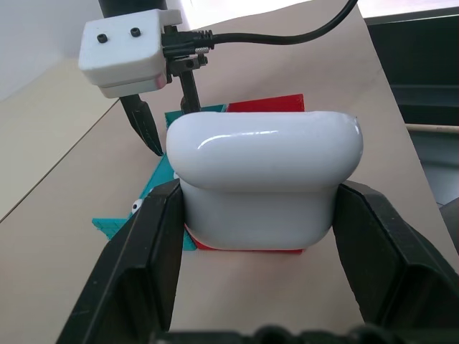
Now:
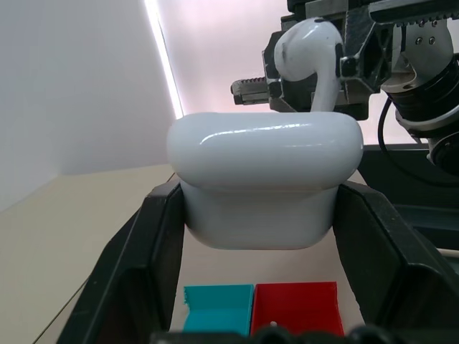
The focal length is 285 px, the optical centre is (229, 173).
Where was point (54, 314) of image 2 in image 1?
[62, 153]
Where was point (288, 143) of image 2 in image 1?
moved
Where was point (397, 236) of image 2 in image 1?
on the gripper
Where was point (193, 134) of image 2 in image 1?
moved
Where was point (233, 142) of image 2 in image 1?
moved
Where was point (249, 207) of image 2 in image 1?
moved
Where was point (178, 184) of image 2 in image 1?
on the gripper
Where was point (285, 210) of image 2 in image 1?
moved
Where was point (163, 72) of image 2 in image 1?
out of view
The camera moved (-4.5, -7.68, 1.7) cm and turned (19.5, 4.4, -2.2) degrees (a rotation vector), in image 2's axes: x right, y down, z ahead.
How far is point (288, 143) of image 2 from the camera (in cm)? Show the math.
Match in image 1: it moved, so can't triangulate
Depth by eye ≈ 7.0 cm
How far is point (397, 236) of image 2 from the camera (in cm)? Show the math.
Match in image 1: it moves with the camera, so can't triangulate
Depth by eye ≈ 6.3 cm
